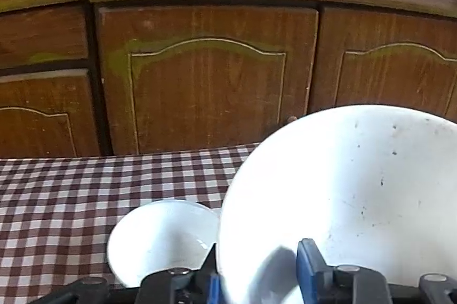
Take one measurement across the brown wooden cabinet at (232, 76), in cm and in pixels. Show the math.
Actual span ≈ 36.8 cm
Opposite edges: (103, 81), (311, 73)
Span in pixels = √((311 − 103)² + (81 − 73)²) = 208 px
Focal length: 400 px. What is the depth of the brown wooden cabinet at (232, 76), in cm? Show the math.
Depth = focal length × actual span ÷ span in pixels = 400 × 36.8 ÷ 208 = 70.8 cm
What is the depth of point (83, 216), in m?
0.482
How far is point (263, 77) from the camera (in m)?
0.688
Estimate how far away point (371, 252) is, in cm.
18.0
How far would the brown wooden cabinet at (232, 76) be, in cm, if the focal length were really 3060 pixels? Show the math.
Depth = focal length × actual span ÷ span in pixels = 3060 × 36.8 ÷ 208 = 541.4 cm
